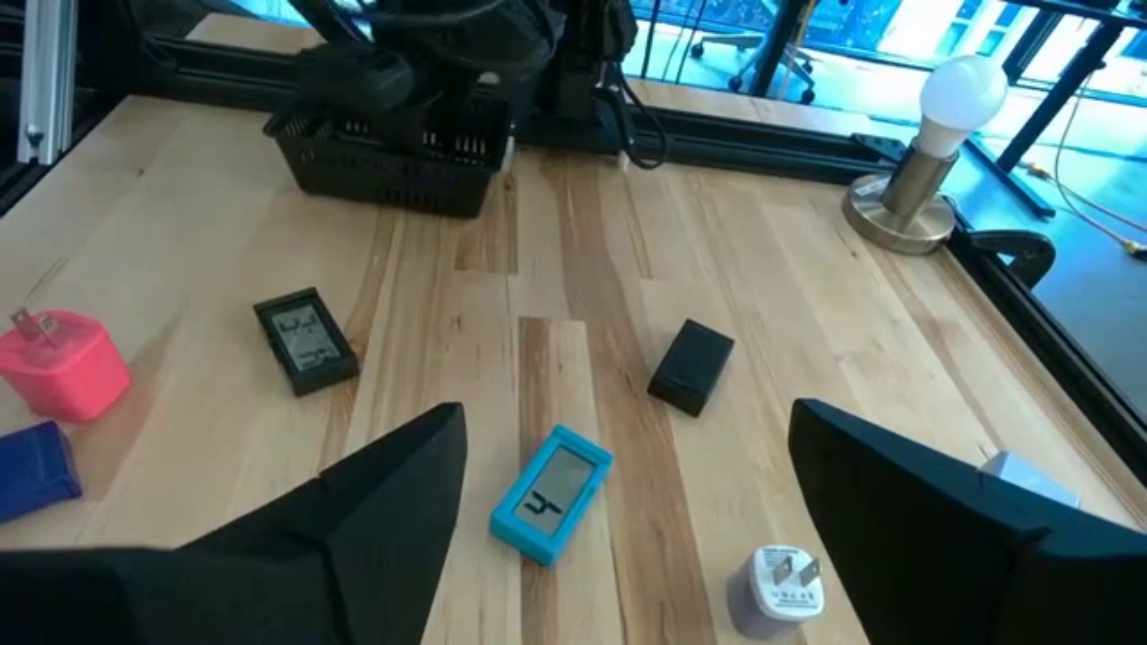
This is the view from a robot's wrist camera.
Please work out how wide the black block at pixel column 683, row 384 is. Approx. 3.4 cm.
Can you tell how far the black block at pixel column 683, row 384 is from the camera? Approx. 34.5 cm.
